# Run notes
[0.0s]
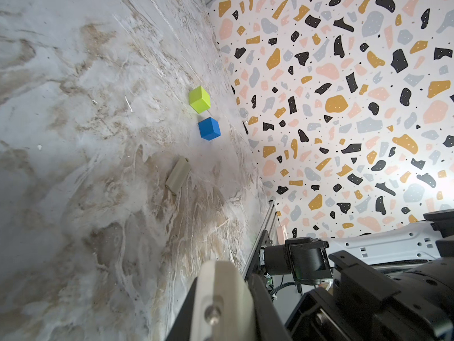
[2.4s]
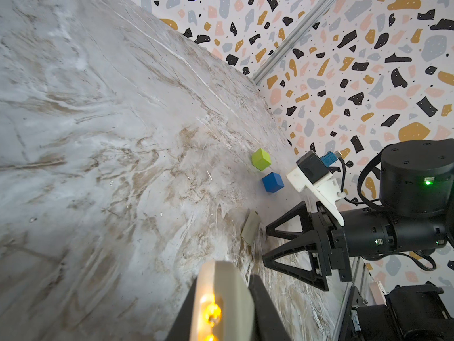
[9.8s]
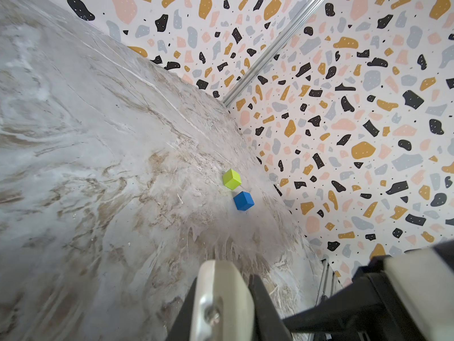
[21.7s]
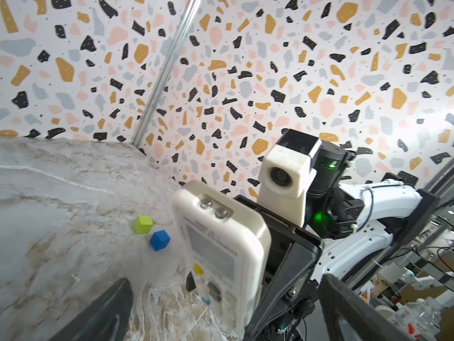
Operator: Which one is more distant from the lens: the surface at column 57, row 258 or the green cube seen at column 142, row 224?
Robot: green cube seen at column 142, row 224
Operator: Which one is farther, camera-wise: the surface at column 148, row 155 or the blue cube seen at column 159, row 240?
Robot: surface at column 148, row 155
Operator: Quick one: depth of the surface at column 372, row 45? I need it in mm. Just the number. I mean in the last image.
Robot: 663
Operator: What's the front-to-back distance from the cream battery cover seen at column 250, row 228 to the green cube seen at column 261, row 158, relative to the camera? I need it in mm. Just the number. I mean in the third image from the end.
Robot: 104
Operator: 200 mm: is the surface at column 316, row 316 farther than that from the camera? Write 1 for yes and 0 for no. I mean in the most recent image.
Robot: 1
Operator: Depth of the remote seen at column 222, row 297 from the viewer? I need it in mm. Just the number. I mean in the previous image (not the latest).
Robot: 63
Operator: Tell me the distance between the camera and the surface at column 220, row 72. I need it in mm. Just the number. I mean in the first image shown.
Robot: 605
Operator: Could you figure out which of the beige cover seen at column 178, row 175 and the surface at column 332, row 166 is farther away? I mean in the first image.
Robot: surface at column 332, row 166
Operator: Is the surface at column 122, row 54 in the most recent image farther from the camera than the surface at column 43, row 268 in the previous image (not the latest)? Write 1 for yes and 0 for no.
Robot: 1
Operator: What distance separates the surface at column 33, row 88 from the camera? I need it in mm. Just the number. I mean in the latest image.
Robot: 494
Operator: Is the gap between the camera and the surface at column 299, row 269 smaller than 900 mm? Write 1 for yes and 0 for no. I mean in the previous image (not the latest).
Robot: 1
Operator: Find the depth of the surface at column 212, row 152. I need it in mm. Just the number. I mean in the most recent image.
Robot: 814
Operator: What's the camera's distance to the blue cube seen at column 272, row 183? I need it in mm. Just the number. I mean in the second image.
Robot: 403
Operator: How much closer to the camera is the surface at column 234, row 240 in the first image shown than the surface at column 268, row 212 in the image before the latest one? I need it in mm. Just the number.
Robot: 162
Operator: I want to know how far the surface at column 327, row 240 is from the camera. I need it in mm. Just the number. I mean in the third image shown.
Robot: 693
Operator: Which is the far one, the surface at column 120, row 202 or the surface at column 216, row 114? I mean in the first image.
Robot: surface at column 216, row 114
